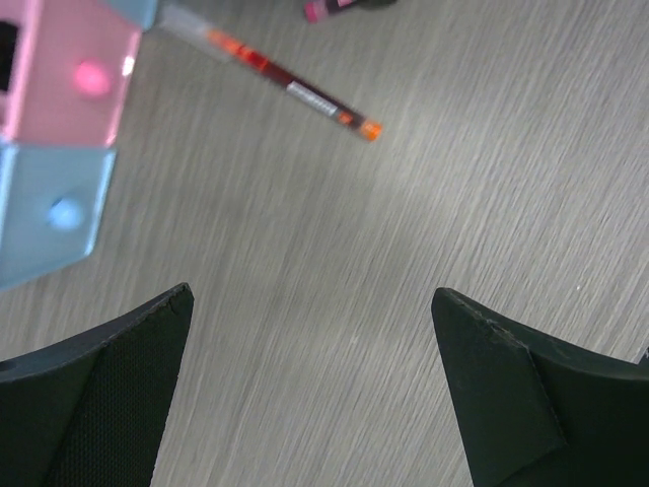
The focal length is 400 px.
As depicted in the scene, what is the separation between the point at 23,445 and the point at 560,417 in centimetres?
9.3

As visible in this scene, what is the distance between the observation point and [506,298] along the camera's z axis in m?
0.250

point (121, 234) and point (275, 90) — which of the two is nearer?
point (275, 90)

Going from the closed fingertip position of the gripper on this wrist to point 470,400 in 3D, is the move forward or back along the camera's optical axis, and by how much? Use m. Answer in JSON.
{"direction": "back", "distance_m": 0.033}

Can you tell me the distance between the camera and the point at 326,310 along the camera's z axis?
10.16 inches

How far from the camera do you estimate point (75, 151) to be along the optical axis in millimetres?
209

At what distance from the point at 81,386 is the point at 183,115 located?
0.652 feet

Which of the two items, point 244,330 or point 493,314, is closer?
point 493,314

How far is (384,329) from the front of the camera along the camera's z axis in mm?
258

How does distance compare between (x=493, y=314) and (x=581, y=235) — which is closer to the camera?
(x=493, y=314)

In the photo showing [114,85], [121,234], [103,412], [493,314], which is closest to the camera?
[103,412]

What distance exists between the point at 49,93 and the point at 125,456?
0.548ft

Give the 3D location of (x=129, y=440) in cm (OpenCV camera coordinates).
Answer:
(-4.9, 4.9, 9.9)

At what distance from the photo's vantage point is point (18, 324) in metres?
0.273

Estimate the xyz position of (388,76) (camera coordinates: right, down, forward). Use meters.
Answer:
(0.037, -0.098, 0.230)

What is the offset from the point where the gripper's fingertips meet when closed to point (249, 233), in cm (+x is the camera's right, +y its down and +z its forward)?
(-4.4, -2.6, 10.3)

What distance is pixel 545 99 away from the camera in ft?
0.747

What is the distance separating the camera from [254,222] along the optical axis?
0.822ft

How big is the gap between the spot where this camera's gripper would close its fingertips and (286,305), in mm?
114

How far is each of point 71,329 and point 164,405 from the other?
0.194 metres

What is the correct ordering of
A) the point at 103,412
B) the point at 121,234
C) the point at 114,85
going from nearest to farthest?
the point at 103,412 → the point at 114,85 → the point at 121,234

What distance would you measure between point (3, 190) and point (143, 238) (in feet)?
0.295

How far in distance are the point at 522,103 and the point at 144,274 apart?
256mm

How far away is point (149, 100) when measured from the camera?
241mm

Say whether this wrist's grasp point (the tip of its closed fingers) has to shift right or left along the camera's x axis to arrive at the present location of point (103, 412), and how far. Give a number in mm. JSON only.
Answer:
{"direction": "left", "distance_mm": 45}

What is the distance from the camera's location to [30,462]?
0.065 m

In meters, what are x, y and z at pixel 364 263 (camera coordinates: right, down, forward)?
(0.025, 0.011, 0.251)
